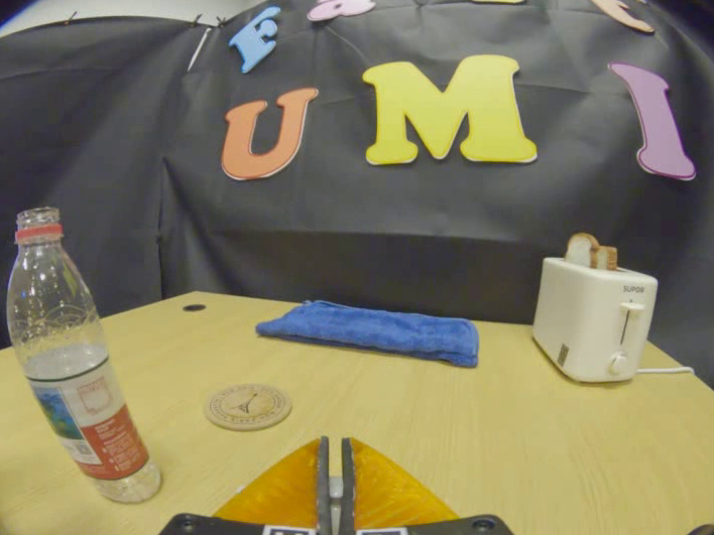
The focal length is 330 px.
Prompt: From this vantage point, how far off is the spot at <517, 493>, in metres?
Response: 0.157 m.

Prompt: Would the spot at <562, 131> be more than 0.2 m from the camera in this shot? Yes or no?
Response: Yes.

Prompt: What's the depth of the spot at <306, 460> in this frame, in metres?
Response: 0.108 m.

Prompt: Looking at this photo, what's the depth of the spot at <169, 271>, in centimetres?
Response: 88.4 cm.

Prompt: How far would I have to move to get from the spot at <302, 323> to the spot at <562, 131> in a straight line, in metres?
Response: 0.612 m.

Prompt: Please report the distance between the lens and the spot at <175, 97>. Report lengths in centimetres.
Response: 91.0 cm.

